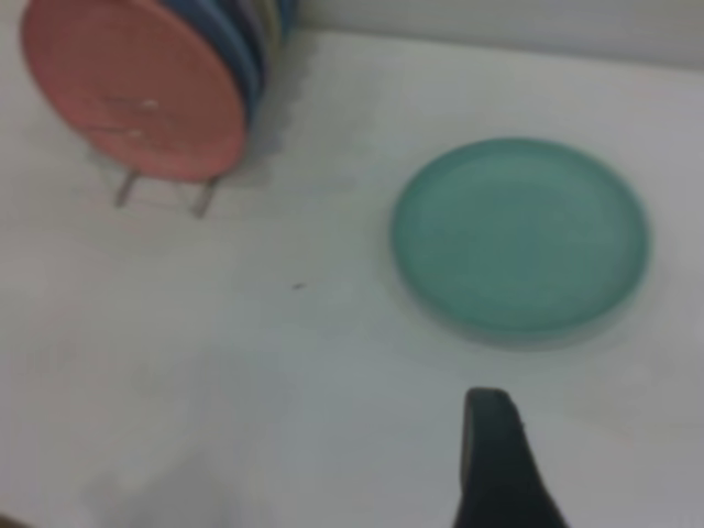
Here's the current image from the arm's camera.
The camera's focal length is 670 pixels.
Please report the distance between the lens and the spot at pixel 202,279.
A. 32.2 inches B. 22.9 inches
B
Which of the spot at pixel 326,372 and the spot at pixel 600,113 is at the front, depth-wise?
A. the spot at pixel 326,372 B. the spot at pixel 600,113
A
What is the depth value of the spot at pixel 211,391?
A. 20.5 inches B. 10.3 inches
A
